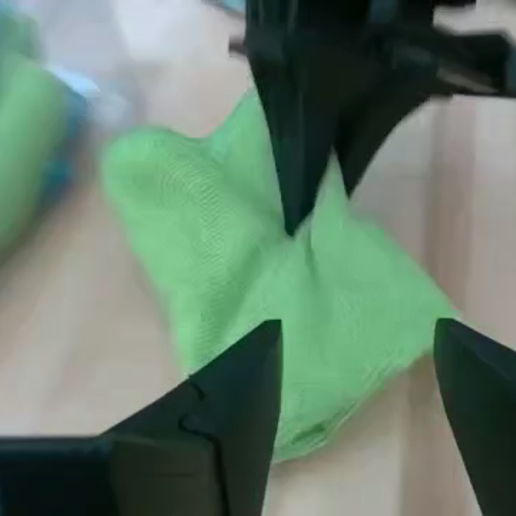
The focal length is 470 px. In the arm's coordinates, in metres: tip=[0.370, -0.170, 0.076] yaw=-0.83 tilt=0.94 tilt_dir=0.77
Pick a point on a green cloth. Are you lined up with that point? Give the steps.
Green cloth: pixel (330, 280)
Where the gripper would land, going straight down: (354, 434)
Gap right in the picture ≈ -0.008 m
Gap up in the picture ≈ 0.045 m
Picture right, in the arm's axes = (cos(yaw), sin(yaw)) = (cos(-0.83), sin(-0.83)) = (0.675, -0.738)
Picture up, in the arm's axes = (-sin(yaw), cos(yaw)) = (0.738, 0.675)
Move = gap right × picture right + gap up × picture up = -0.008 × (0.675, -0.738) + 0.045 × (0.738, 0.675) = (0.028, 0.036) m
New position = tip + move = (0.370, -0.170) + (0.028, 0.036) = (0.398, -0.134) m
Length of the move = √(0.028² + 0.036²) = 0.046 m
Lined up (within 0.02 m)? 0.046 ≥ 0.02, so no
